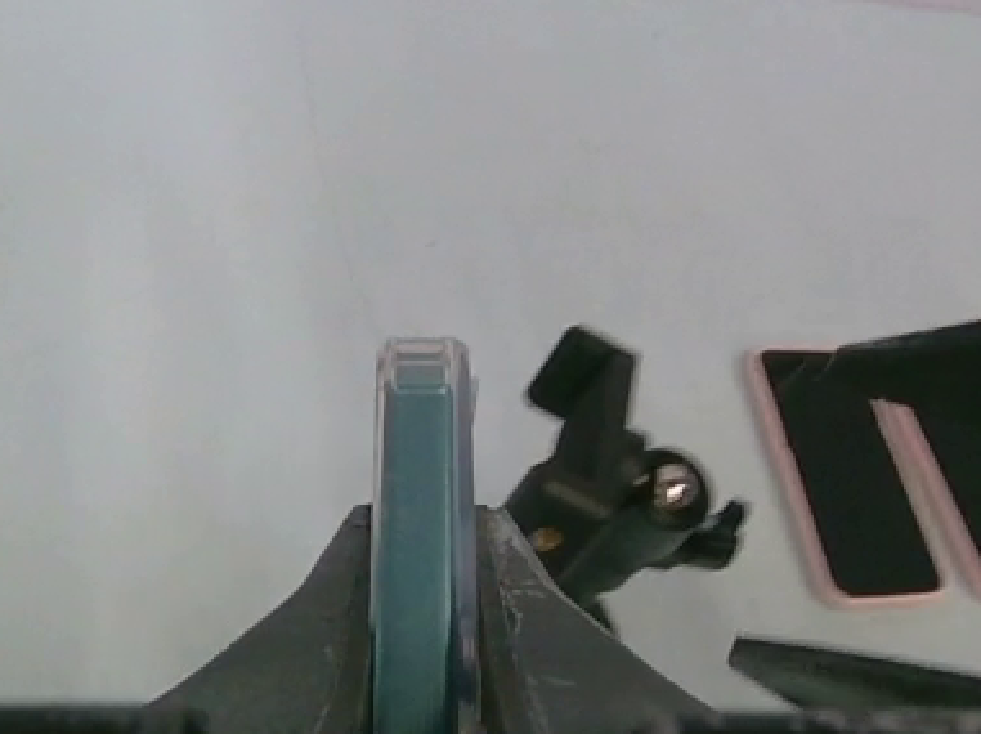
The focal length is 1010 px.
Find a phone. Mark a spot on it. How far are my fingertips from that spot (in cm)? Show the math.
Where the fingertips would meet: pixel (431, 509), depth ≈ 14.9 cm
Phone: pixel (866, 549), depth ≈ 50.9 cm
Forward = object depth − fingertip depth = 50.9 − 14.9 = 36.0 cm
Right of the fingertips ≈ 21.6 cm
Down from the fingertips ≈ 6.4 cm
Total distance = √(forward² + right² + down²) = √(36.0² + 21.6² + 6.4²) = 42.5 cm
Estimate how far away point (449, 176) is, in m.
0.582
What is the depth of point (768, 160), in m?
0.666
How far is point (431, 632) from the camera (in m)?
0.100
